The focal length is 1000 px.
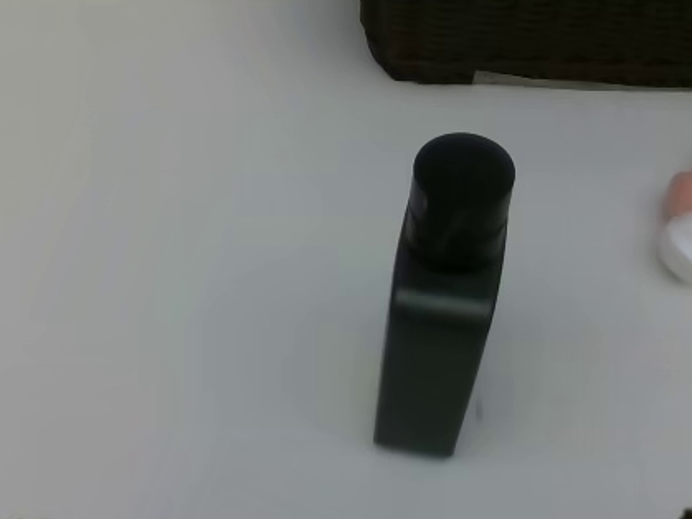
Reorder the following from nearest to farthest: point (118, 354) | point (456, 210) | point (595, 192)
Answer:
point (456, 210) → point (118, 354) → point (595, 192)

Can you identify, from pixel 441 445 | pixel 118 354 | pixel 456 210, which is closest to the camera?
pixel 456 210

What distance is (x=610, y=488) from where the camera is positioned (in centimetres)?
39.6

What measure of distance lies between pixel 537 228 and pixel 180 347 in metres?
0.18

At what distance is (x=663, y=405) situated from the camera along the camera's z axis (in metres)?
0.42

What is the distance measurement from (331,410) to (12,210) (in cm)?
18.1

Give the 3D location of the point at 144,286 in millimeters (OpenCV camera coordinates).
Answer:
(-90, 12, 446)

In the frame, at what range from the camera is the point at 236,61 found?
54.0 cm

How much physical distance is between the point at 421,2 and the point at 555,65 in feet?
0.28

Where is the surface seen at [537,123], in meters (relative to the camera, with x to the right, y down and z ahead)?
(0.099, -0.071, 0.524)

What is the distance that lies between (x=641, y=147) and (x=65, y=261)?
29.0 centimetres

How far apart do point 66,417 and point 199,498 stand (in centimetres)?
6.6

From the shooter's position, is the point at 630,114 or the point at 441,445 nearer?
the point at 441,445

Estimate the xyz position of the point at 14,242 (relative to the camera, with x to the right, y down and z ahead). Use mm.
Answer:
(-151, -8, 458)

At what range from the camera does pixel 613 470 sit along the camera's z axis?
40.1 cm

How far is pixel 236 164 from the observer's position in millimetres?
495

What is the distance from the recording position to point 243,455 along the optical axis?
397mm

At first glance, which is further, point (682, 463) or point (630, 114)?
point (630, 114)

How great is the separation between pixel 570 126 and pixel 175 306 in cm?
22.7

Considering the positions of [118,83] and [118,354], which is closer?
[118,354]

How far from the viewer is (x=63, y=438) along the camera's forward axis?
39.7 cm

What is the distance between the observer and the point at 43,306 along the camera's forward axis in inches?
17.19

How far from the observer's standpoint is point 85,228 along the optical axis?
465 mm
